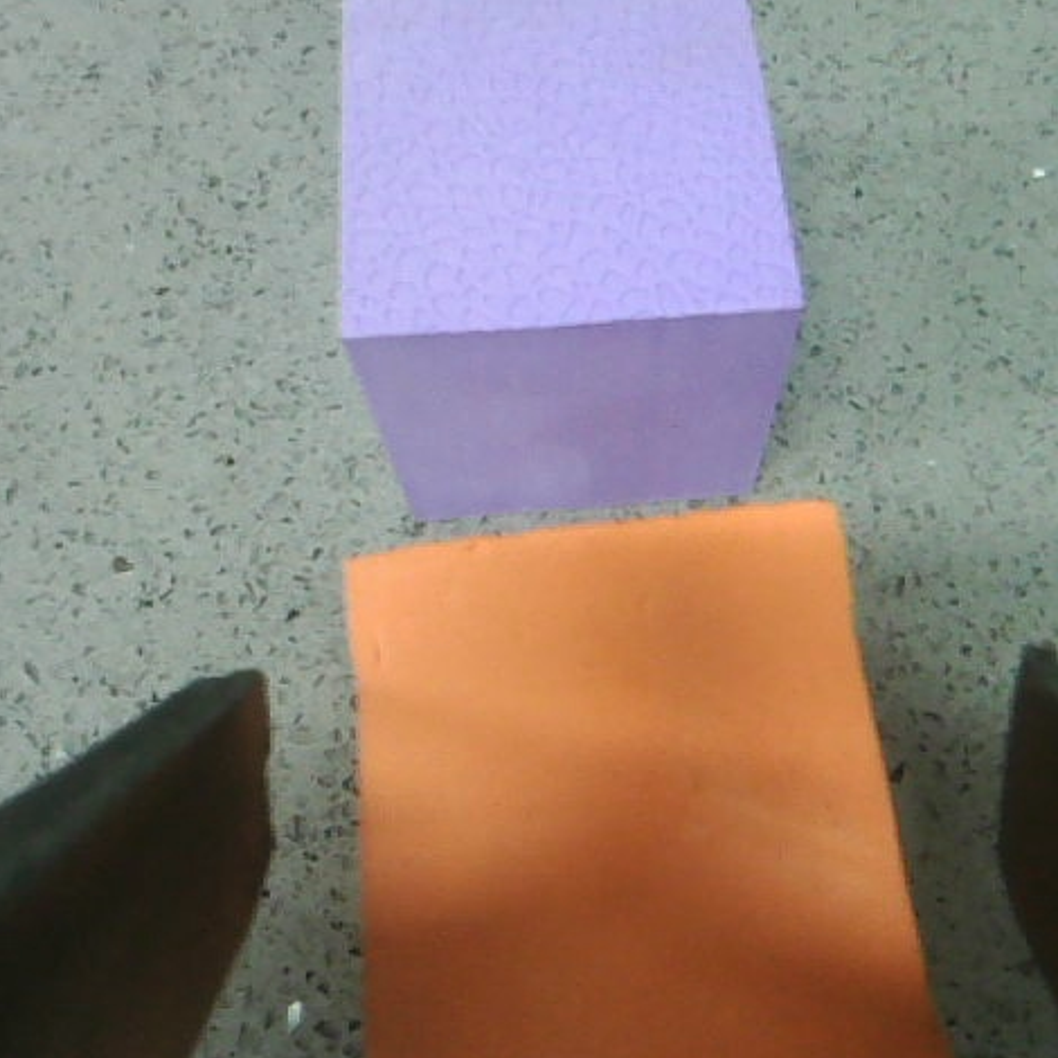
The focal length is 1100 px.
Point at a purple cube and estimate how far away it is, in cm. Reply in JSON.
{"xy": [563, 246], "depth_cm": 14.6}
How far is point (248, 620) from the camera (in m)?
0.186
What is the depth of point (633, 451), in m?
0.176
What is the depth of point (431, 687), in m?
0.123
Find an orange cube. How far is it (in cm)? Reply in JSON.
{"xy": [631, 782], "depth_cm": 11.7}
